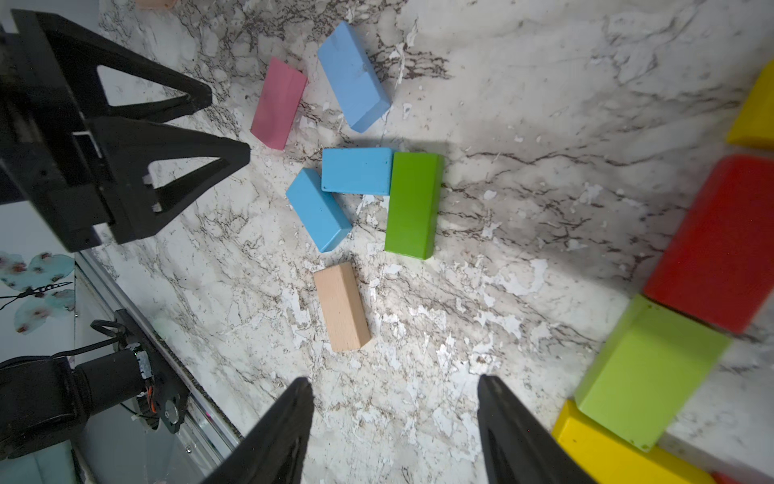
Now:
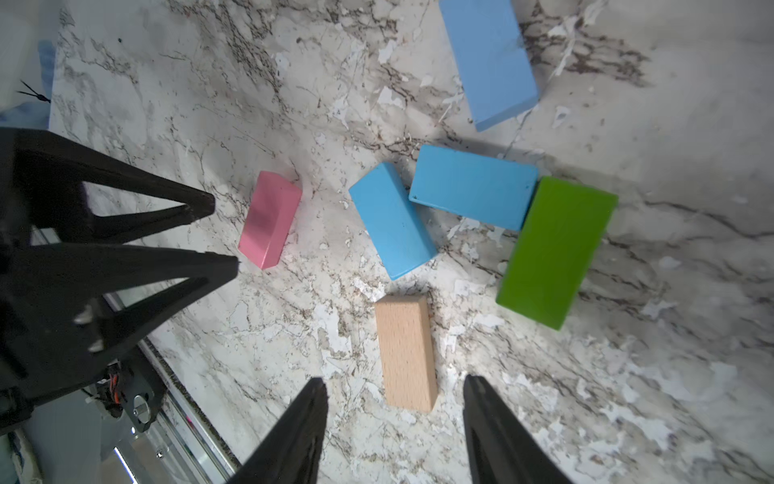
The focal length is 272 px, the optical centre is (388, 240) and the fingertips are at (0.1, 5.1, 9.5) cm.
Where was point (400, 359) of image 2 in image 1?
[335, 312]
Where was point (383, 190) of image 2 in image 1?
[306, 188]
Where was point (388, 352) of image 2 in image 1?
[326, 309]
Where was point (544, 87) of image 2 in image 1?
[393, 93]
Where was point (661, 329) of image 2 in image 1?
[496, 245]
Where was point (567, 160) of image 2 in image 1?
[416, 139]
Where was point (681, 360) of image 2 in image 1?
[513, 264]
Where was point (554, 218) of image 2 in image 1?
[405, 179]
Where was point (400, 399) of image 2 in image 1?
[340, 344]
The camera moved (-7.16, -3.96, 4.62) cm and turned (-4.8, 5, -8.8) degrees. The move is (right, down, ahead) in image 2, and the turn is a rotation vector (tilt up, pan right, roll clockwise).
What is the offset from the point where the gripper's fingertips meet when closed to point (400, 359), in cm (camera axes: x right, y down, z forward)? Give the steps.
Same point in image 1: (335, 312)
Lens distortion: small
Without the rotation = (335, 312) rotated by (4.8, -5, 8.8) degrees = (302, 279)
Disparity in x = 302 - 400 = -98 px
Pixels from centre = 302 - 388 = -86 px
Depth = (focal length × move right - pixels from centre × move ahead) / disparity = (272 × (-7.16) - (-86) × 4.62) / (-98) = (-1947.52 - (-397.32)) / (-98) = -1550.2 / (-98) = 15.8 cm
Right of the camera ≈ 0.7 cm
Down from the camera ≈ 6.5 cm
From the fingertips = (right, down, depth) - fingertips = (0.7, 6.5, 15.8) - (0.1, 5.1, 9.5) = (0.6, 1.4, 6.3) cm
Would the fingertips close on that exact spot? no
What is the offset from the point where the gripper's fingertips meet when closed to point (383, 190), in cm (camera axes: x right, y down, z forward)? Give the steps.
Same point in image 1: (306, 188)
Lens distortion: small
Without the rotation = (306, 188) rotated by (4.8, -5, 8.8) degrees = (289, 147)
Disparity in x = 289 - 383 = -94 px
Pixels from centre = 289 - 388 = -99 px
Depth = (focal length × move right - pixels from centre × move ahead) / disparity = (272 × (-7.16) - (-99) × 4.62) / (-94) = (-1947.52 - (-457.38)) / (-94) = -1490.14 / (-94) = 15.9 cm
Right of the camera ≈ -0.3 cm
Down from the camera ≈ -2.7 cm
From the fingertips = (right, down, depth) - fingertips = (-0.3, -2.7, 15.9) - (0.1, 5.1, 9.5) = (-0.4, -7.8, 6.4) cm
Would the fingertips close on that exact spot? no
